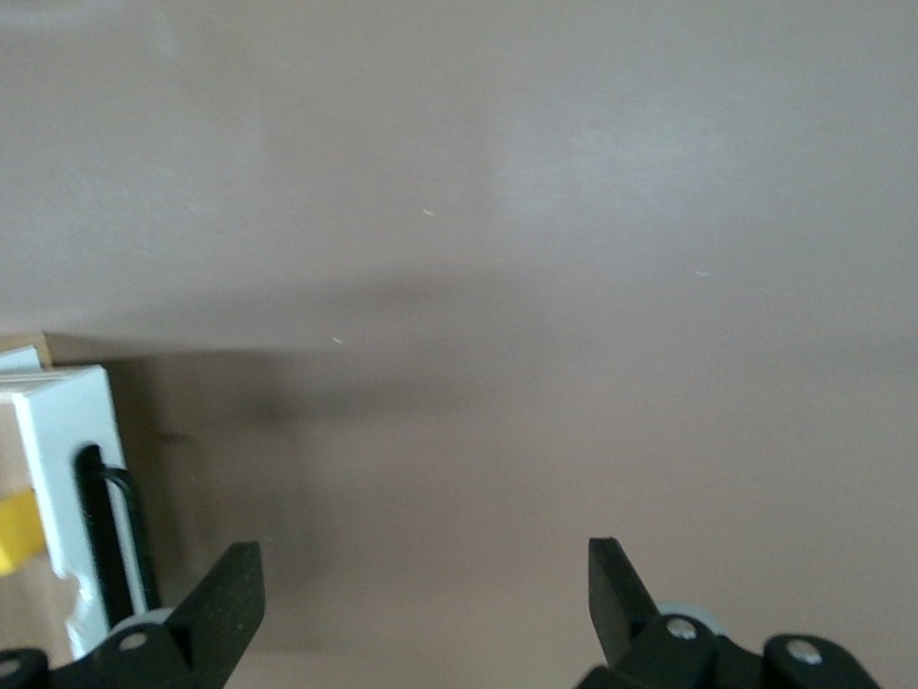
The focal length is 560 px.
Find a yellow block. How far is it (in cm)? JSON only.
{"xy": [20, 523], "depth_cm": 46.1}
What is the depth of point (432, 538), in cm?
59.3
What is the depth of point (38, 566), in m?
0.492
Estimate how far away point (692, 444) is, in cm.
54.1
